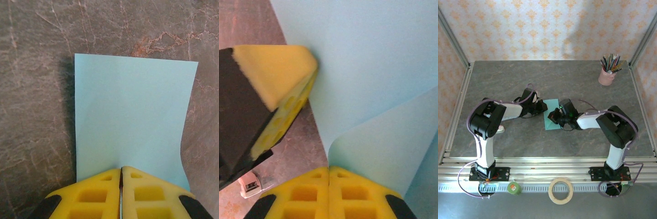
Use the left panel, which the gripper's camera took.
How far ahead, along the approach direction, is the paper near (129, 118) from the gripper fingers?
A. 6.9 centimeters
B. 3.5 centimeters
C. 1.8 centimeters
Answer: C. 1.8 centimeters
